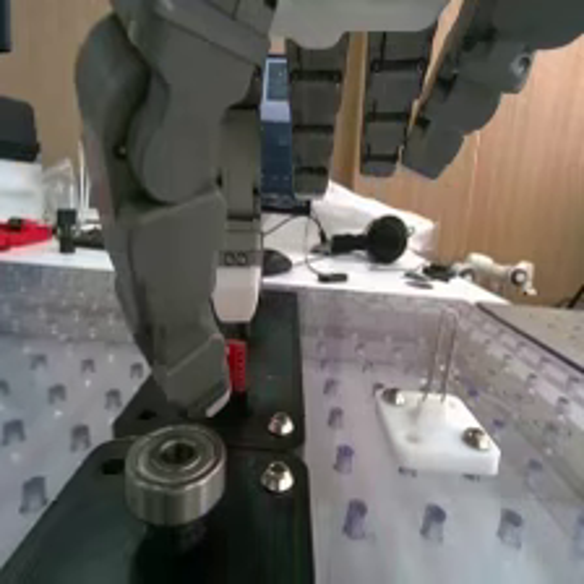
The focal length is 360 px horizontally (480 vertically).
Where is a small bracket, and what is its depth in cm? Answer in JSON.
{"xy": [439, 439], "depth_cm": 13.3}
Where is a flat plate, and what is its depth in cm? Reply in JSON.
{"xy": [248, 535], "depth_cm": 8.9}
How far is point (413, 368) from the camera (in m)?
0.210
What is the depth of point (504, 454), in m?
0.142
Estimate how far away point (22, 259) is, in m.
0.679
